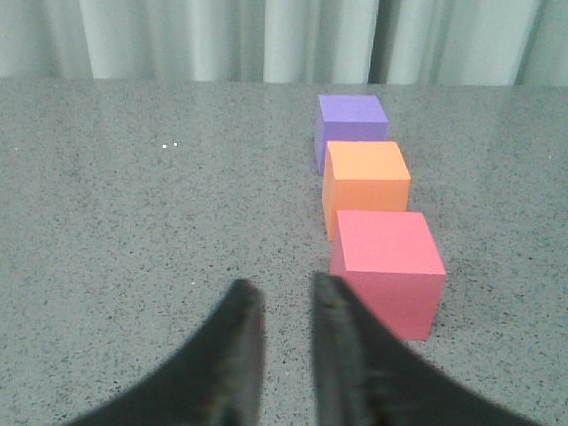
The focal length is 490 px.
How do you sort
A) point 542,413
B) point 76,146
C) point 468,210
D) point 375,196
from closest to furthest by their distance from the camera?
point 542,413 → point 375,196 → point 468,210 → point 76,146

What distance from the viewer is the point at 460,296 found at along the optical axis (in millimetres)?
358

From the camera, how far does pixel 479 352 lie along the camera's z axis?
0.319m

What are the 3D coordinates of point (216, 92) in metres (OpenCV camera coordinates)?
(-0.088, -0.158, 0.635)

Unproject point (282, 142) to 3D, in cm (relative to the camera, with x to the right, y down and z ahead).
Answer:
(-0.2, -7.8, 53.5)

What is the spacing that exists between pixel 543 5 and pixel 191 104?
20.20 inches

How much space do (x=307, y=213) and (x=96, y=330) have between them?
0.196 meters

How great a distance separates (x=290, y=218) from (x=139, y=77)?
386 mm

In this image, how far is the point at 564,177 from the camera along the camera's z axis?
1.615 ft

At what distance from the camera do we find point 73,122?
0.555m

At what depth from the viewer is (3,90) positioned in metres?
0.617

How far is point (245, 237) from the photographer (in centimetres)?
40.3

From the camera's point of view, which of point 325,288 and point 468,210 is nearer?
point 325,288

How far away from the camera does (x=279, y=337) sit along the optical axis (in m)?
0.323

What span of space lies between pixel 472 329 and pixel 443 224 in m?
0.115

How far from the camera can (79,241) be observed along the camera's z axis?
39.2cm

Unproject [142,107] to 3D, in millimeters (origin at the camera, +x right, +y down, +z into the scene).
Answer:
(-173, -129, 593)

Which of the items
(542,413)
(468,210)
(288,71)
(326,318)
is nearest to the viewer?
(326,318)

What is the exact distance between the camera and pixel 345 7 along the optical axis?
636 millimetres

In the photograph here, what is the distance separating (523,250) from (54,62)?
25.13 inches

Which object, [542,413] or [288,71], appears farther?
[288,71]
